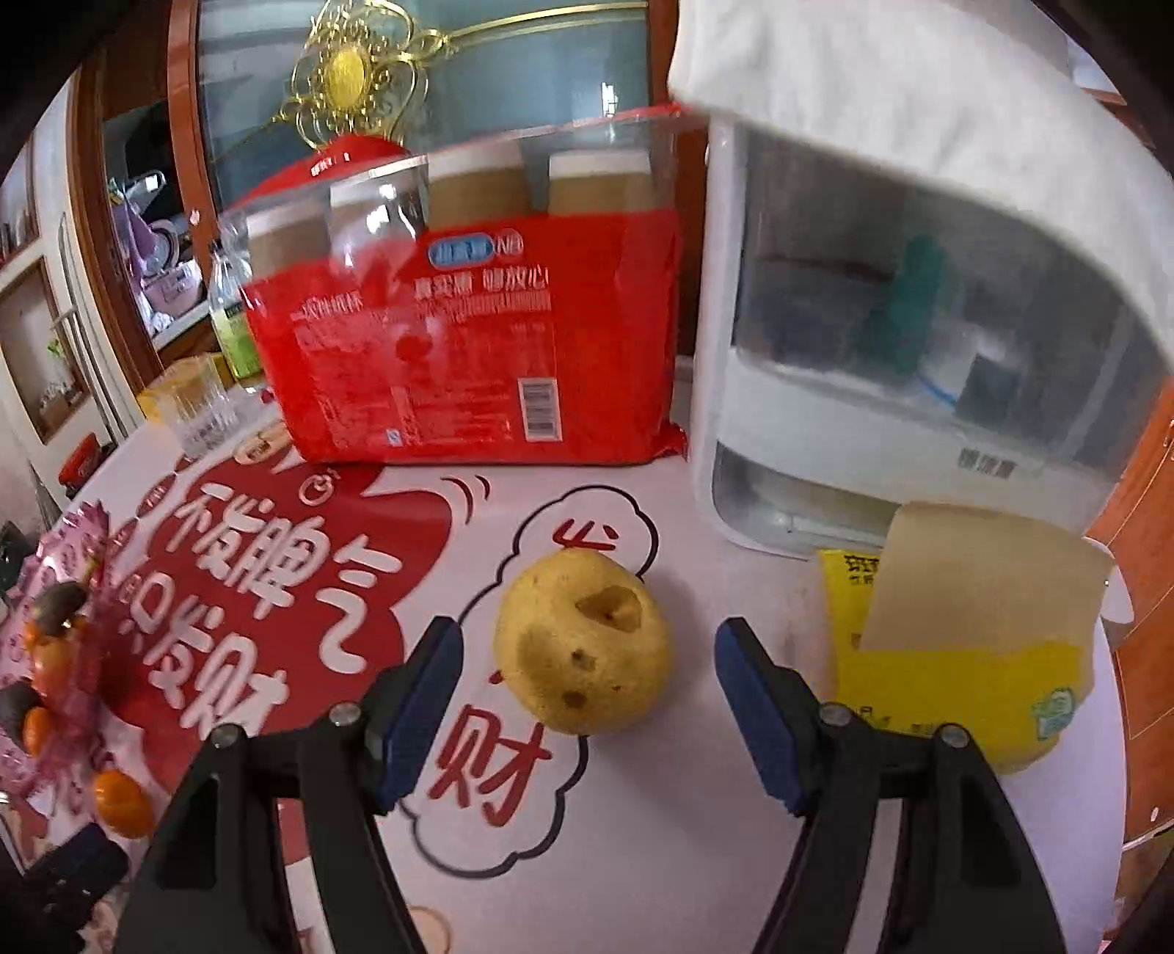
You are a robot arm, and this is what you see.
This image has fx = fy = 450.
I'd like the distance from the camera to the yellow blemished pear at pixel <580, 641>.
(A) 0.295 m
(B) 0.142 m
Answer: (B)
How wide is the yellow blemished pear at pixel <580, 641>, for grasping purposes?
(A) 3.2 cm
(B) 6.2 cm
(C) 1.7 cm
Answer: (B)
